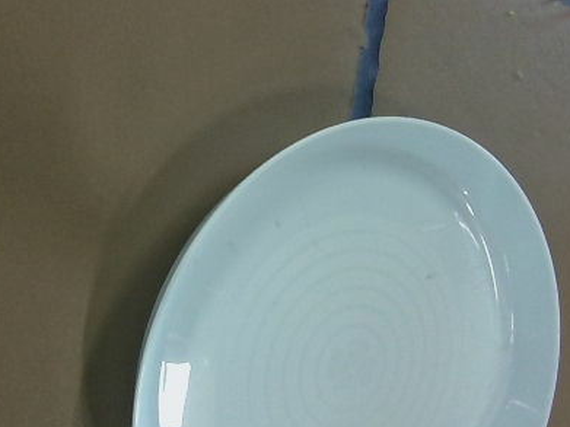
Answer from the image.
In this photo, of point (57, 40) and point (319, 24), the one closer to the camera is point (57, 40).
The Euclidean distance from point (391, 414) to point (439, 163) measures 99 mm.
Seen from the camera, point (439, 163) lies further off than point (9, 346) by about 69 mm.
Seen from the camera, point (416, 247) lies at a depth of 272 mm.
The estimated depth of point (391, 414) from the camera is 275 mm.
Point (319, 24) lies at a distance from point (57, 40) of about 94 mm.
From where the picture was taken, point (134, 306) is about 214 mm away.
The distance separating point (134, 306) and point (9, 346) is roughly 39 mm.
